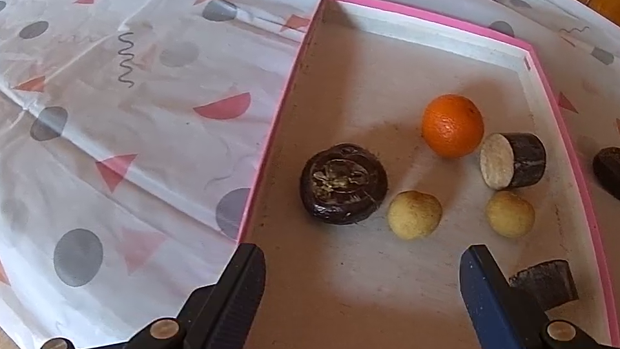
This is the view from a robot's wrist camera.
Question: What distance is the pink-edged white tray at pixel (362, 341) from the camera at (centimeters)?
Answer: The distance from the camera to the pink-edged white tray at pixel (362, 341) is 16.4 cm.

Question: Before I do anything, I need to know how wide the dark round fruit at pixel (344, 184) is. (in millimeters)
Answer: A grasp on the dark round fruit at pixel (344, 184) requires a jaw opening of about 44 mm.

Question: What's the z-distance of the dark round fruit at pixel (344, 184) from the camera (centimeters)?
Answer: The distance from the camera to the dark round fruit at pixel (344, 184) is 19.2 cm.

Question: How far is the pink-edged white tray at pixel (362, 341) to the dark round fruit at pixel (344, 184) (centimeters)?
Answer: The actual distance between the pink-edged white tray at pixel (362, 341) and the dark round fruit at pixel (344, 184) is close to 7.5 cm.

